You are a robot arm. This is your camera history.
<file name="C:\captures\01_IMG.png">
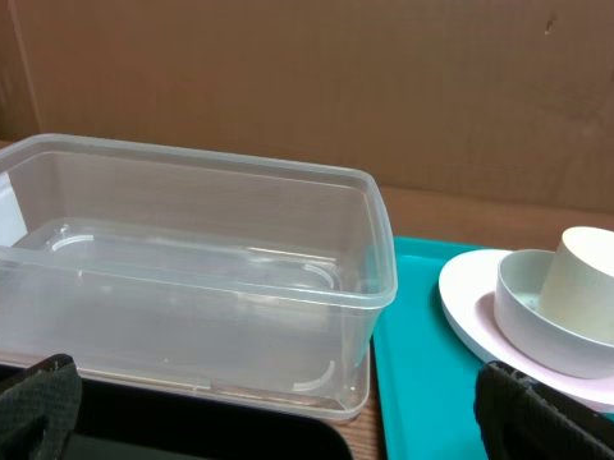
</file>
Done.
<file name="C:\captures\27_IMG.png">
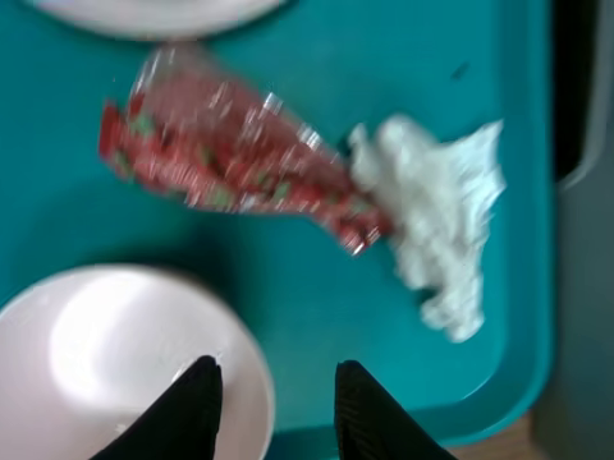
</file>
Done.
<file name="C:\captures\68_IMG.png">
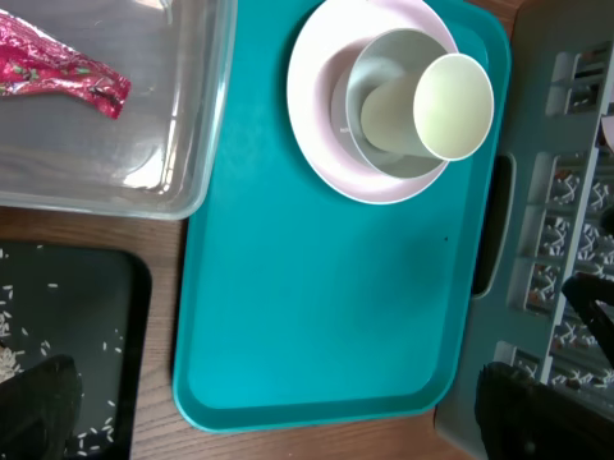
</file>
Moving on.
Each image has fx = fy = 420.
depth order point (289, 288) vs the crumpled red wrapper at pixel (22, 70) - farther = point (289, 288)
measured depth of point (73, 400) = 9.1 cm
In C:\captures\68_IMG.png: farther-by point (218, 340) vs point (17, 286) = 7.1 cm
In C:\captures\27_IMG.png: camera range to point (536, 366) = 21.6 cm
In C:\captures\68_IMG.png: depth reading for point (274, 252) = 36.4 cm
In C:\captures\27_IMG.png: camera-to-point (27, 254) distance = 18.9 cm
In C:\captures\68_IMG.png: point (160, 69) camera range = 30.7 cm
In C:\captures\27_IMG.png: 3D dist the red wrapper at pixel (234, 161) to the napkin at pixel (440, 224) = 8.4 cm
